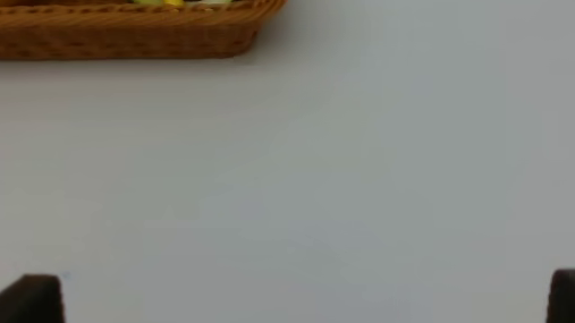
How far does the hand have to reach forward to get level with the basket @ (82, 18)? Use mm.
Approximately 342 mm
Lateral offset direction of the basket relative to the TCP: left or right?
Left
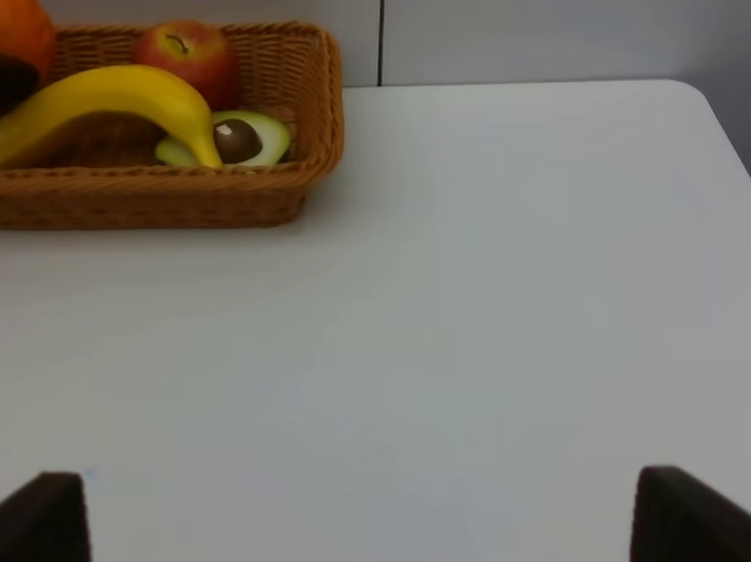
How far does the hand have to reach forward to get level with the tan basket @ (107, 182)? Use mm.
Approximately 342 mm
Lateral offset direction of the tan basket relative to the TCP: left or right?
Left
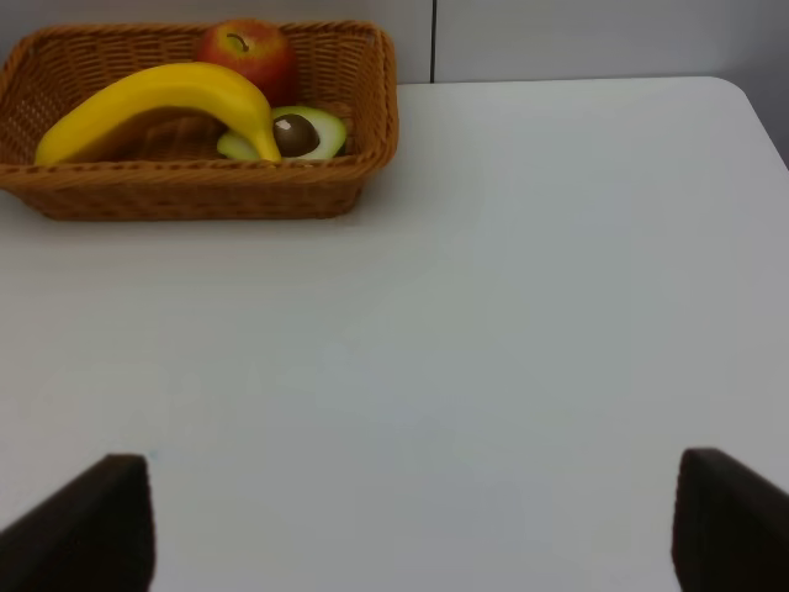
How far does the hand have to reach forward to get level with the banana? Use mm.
Approximately 410 mm
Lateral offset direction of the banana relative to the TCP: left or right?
Left
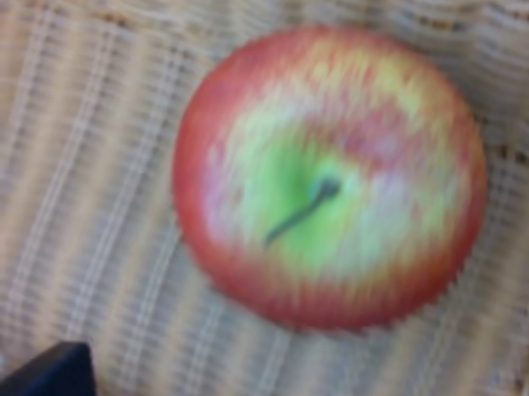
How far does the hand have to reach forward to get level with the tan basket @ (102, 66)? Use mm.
Approximately 112 mm
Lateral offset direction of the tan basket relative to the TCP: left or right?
Left
